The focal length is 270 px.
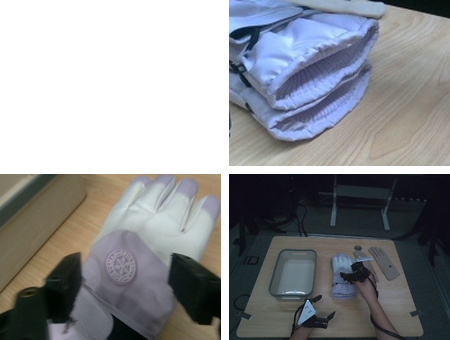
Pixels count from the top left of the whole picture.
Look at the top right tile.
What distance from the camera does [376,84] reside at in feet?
0.871

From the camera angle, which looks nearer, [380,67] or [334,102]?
[334,102]

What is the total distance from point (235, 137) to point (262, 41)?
0.071 metres

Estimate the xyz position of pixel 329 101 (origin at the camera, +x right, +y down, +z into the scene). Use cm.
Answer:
(-0.8, 1.4, 20.7)

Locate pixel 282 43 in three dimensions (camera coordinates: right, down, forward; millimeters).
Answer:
(-38, -26, 175)

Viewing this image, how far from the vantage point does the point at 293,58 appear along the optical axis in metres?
0.162

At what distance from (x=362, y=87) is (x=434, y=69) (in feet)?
0.345

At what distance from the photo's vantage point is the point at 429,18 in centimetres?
46.5

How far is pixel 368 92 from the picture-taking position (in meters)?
0.251

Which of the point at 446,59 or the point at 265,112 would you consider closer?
the point at 265,112

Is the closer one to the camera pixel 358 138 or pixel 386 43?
pixel 358 138

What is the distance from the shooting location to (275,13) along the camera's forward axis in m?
0.206

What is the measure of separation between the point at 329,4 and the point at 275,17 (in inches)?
11.27

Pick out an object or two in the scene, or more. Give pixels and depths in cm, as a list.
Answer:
- ribbed cuffs (324, 86): 19.1 cm

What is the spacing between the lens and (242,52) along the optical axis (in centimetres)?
18.5

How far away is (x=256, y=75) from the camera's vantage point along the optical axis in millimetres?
165

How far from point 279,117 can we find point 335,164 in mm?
47

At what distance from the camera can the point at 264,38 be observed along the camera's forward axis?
0.182 metres
